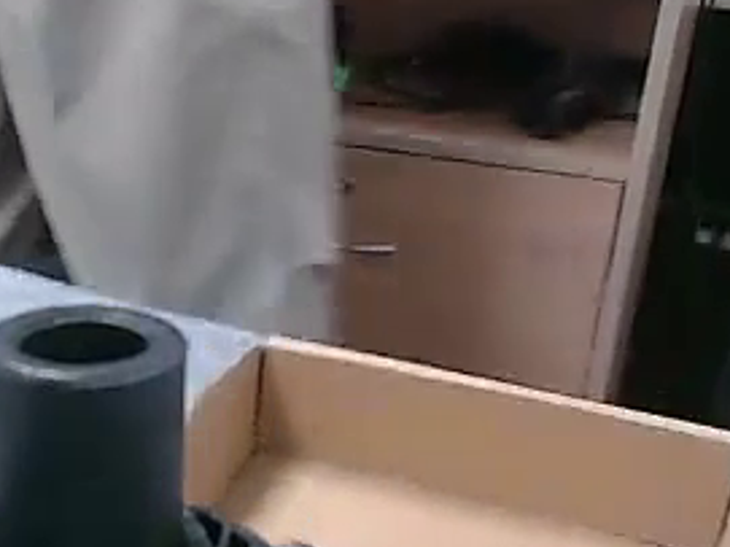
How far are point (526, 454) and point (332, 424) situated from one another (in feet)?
0.21

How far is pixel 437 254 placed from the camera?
1303 mm

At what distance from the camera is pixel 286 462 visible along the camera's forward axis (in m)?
0.41

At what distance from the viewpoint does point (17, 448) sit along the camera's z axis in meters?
0.11

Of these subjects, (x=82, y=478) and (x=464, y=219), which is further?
(x=464, y=219)

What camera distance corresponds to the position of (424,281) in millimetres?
1320

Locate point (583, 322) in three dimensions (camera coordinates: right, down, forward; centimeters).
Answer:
(21.6, 5.0, 127.7)

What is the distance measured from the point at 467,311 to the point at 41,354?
1206 millimetres

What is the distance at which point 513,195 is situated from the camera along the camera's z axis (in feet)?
4.11

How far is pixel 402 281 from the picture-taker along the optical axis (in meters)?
1.33

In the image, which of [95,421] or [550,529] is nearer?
[95,421]

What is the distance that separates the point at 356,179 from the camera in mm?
1302

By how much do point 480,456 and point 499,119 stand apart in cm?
94.3

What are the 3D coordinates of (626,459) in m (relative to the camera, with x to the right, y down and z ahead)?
(0.077, 0.056, 0.381)

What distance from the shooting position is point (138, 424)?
0.11m

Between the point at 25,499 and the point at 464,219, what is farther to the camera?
the point at 464,219

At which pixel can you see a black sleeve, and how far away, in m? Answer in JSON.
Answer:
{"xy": [84, 505], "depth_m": 0.110}

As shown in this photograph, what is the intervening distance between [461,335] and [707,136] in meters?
0.40
